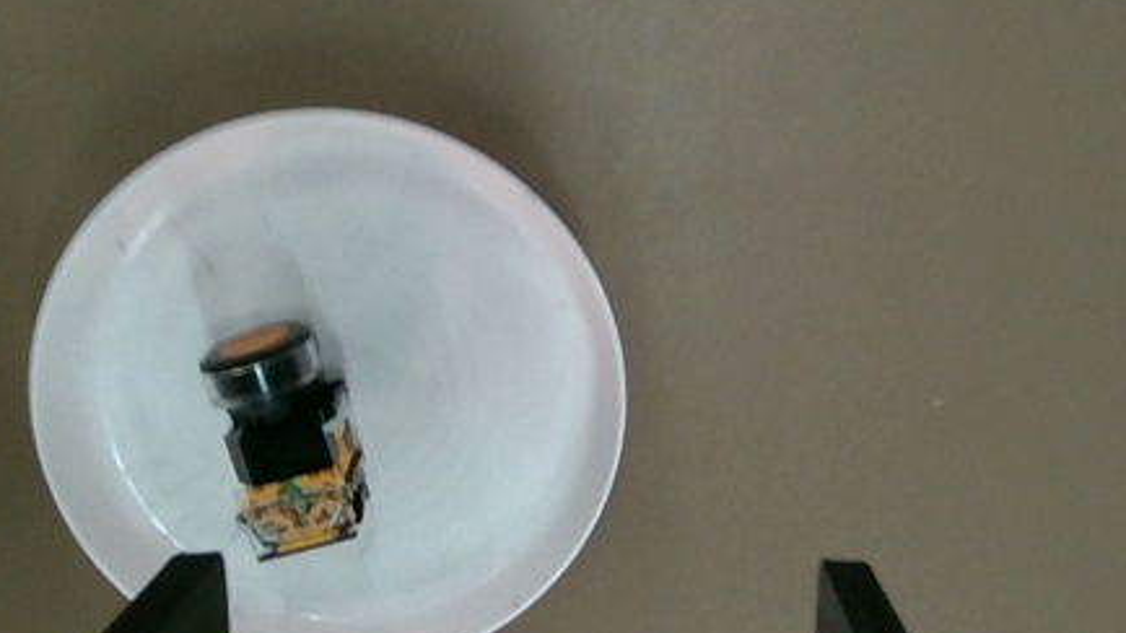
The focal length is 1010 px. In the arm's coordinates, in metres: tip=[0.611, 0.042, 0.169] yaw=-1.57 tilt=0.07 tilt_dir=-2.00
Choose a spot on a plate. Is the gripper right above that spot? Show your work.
Plate: at (476, 346)
Where the gripper would land: (528, 334)
Gap right in the image ≈ -0.017 m
Gap up in the image ≈ -0.004 m
Image right, in the arm's axes = (cos(yaw), sin(yaw)) = (cos(-1.57), sin(-1.57)) = (0.001, -1.000)
Image up, in the arm's axes = (-sin(yaw), cos(yaw)) = (1.000, 0.001)
Move = gap right * image right + gap up * image up = -0.017 * (0.001, -1.000) + (-0.004) * (1.000, 0.001) = (-0.004, 0.017) m
New position = tip + move = (0.611, 0.042) + (-0.004, 0.017) = (0.607, 0.059) m
Distance to move = sqrt((-0.004)^2 + 0.017^2) = 0.017 m
Lined up (within 0.02 m)? 0.017 < 0.02, so yes
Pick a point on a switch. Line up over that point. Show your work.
Switch: at (281, 437)
Where the gripper would land: (528, 334)
Gap right in the image ≈ -0.073 m
Gap up in the image ≈ -0.022 m
Image right, in the arm's axes = (cos(yaw), sin(yaw)) = (cos(-1.57), sin(-1.57)) = (0.001, -1.000)
Image up, in the arm's axes = (-sin(yaw), cos(yaw)) = (1.000, 0.001)
Move = gap right * image right + gap up * image up = -0.073 * (0.001, -1.000) + (-0.022) * (1.000, 0.001) = (-0.022, 0.073) m
New position = tip + move = (0.611, 0.042) + (-0.022, 0.073) = (0.589, 0.115) m
Distance to move = sqrt((-0.022)^2 + 0.073^2) = 0.076 m
Lined up already (within 0.02 m)? 0.076 >= 0.02, so no
